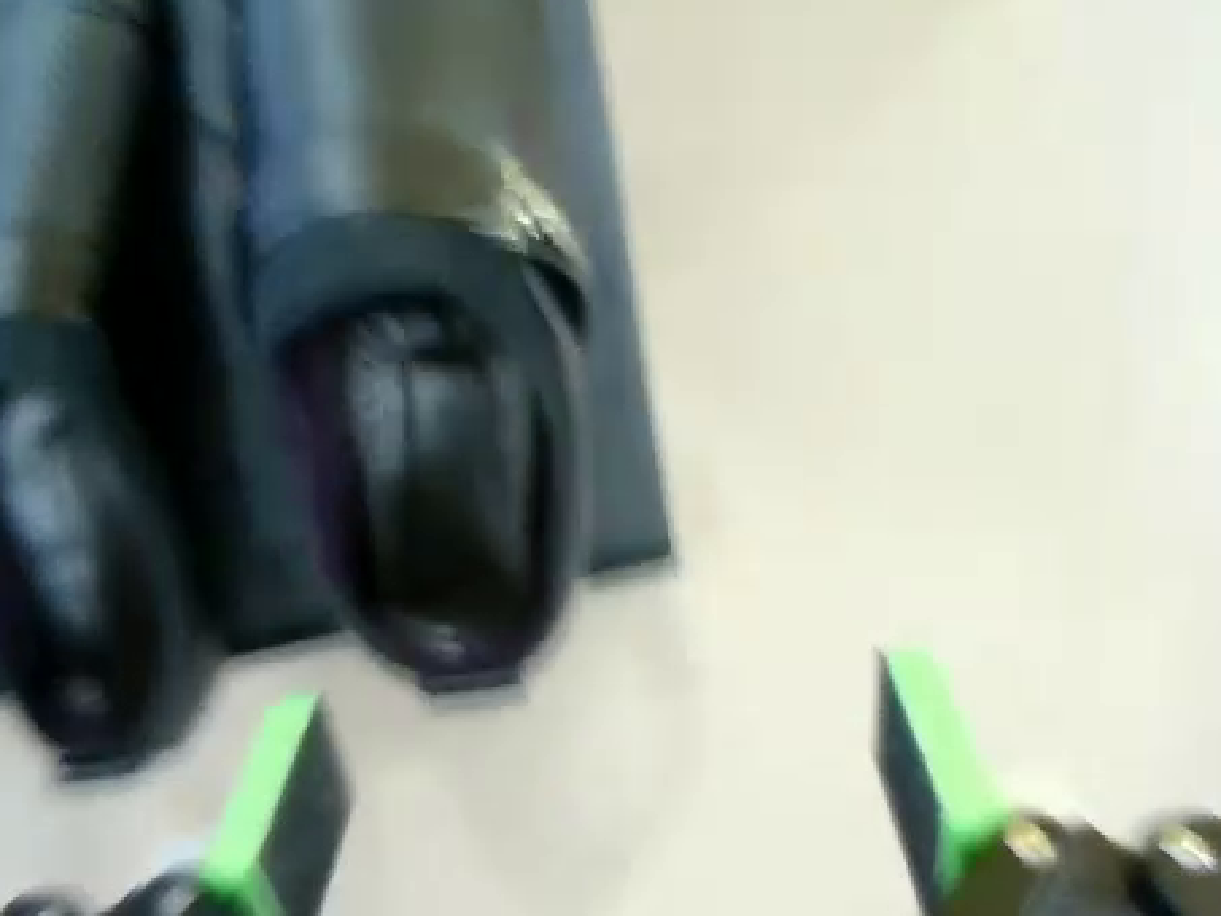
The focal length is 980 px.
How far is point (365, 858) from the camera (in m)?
0.363
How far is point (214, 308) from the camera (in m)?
0.278
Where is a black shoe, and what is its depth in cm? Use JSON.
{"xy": [411, 243], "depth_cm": 19.5}
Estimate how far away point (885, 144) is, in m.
0.400
